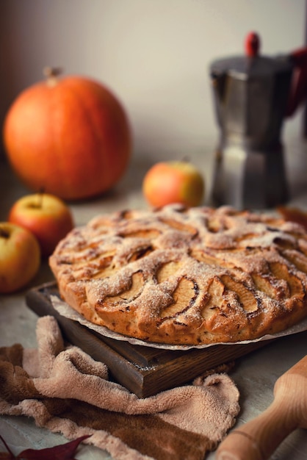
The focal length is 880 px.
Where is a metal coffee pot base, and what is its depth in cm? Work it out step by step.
Position in the image: (249, 178)
Endpoints: (214, 176), (286, 181)
Size in the image = √((286 - 214)² + (181 - 176)²) = 72 px
True size ≈ 8.9 cm
Distance from the camera = focal length · true size / size in the image = 880 · 8.9 / 72 = 108.8 cm
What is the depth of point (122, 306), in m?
0.790
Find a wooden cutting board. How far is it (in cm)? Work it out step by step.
Position in the image: (136, 357)
Endpoints: (28, 304), (261, 346)
Size in the image = √((261 - 28)² + (346 - 304)²) = 237 px
True size ≈ 21.3 cm
Distance from the camera = focal length · true size / size in the image = 880 · 21.3 / 237 = 79.1 cm
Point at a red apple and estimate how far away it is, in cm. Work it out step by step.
Position in the image: (42, 219)
Endpoints: (17, 200), (64, 236)
Size in the image = √((64 - 17)² + (236 - 200)²) = 59 px
True size ≈ 6.7 cm
Distance from the camera = focal length · true size / size in the image = 880 · 6.7 / 59 = 99.9 cm
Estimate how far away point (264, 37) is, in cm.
126.3
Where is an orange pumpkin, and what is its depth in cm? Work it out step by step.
Position in the image: (68, 137)
Endpoints: (9, 109), (127, 166)
Size in the image = √((127 - 9)² + (166 - 109)²) = 131 px
True size ≈ 16.6 cm
Distance from the camera = focal length · true size / size in the image = 880 · 16.6 / 131 = 111.5 cm
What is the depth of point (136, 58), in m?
1.248
